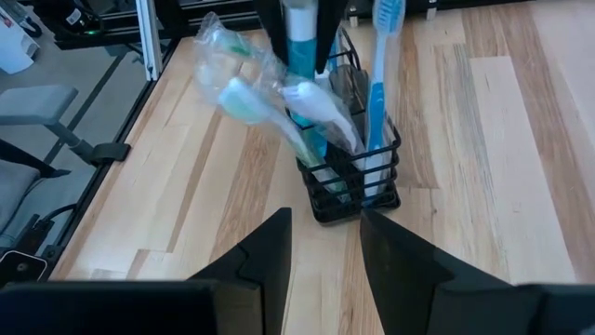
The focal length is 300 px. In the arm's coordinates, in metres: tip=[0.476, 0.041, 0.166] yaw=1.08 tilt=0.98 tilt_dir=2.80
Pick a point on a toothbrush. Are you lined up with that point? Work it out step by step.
Toothbrush: pixel (383, 22)
Going straight down, the gripper lands at: (355, 308)
Gap right in the picture ≈ 0.040 m
Gap up in the picture ≈ 0.123 m
Picture right, in the arm's axes = (cos(yaw), sin(yaw)) = (cos(1.08), sin(1.08)) = (0.471, 0.882)
Picture up, in the arm's axes = (-sin(yaw), cos(yaw)) = (-0.882, 0.471)
Move = gap right * picture right + gap up * picture up = 0.040 * (0.471, 0.882) + 0.123 * (-0.882, 0.471) = (-0.090, 0.093) m
Target = tip + move = (0.476, 0.041) + (-0.090, 0.093) = (0.386, 0.134) m
Distance to move = sqrt((-0.090)^2 + 0.093^2) = 0.129 m
Lined up (within 0.02 m)? 0.129 >= 0.02, so no
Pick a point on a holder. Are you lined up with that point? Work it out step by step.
Holder: pixel (350, 80)
Going straight down, the gripper lands at: (355, 308)
Gap right in the picture ≈ 0.018 m
Gap up in the picture ≈ 0.165 m
Picture right, in the arm's axes = (cos(yaw), sin(yaw)) = (cos(1.08), sin(1.08)) = (0.471, 0.882)
Picture up, in the arm's axes = (-sin(yaw), cos(yaw)) = (-0.882, 0.471)
Move = gap right * picture right + gap up * picture up = 0.018 * (0.471, 0.882) + 0.165 * (-0.882, 0.471) = (-0.137, 0.094) m
Target = tip + move = (0.476, 0.041) + (-0.137, 0.094) = (0.339, 0.135) m
Distance to move = sqrt((-0.137)^2 + 0.094^2) = 0.166 m
Lined up (within 0.02 m)? 0.166 >= 0.02, so no
